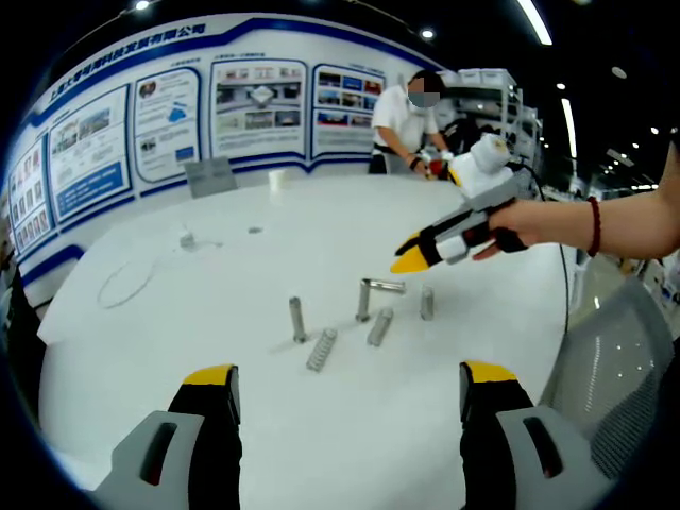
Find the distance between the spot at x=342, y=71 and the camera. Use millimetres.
1822 millimetres
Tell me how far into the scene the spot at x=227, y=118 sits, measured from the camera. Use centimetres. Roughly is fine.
155 centimetres
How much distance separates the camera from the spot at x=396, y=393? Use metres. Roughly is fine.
0.19 metres
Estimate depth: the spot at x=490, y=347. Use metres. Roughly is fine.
0.22 metres
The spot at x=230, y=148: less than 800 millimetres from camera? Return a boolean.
false
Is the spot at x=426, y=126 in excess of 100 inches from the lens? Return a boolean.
false
